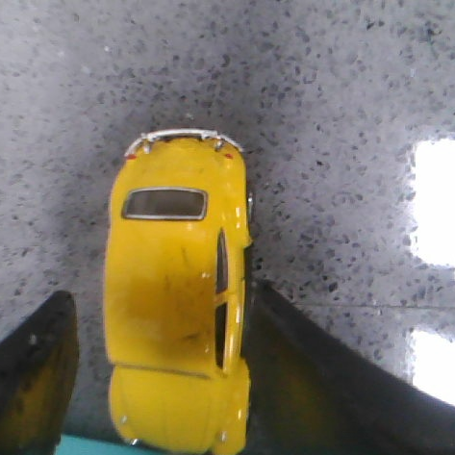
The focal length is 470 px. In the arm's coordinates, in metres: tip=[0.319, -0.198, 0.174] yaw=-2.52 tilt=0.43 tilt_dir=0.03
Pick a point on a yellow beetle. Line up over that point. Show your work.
Yellow beetle: pixel (177, 307)
Where the gripper would land: (164, 338)
Error right in the picture ≈ 0.003 m
Error up in the picture ≈ 0.009 m
Picture right, in the arm's axes = (cos(yaw), sin(yaw)) = (cos(-2.52), sin(-2.52)) = (-0.813, -0.582)
Picture up, in the arm's axes = (-sin(yaw), cos(yaw)) = (0.582, -0.813)
Move = error right × picture right + error up × picture up = 0.003 × (-0.813, -0.582) + 0.009 × (0.582, -0.813) = (0.003, -0.009) m
Target = tip + move = (0.319, -0.198) + (0.003, -0.009) = (0.322, -0.207) m
Distance to move = √(0.003² + (-0.009)²) = 0.009 m
Already lined up (within 0.02 m)? 0.009 < 0.02, so yes
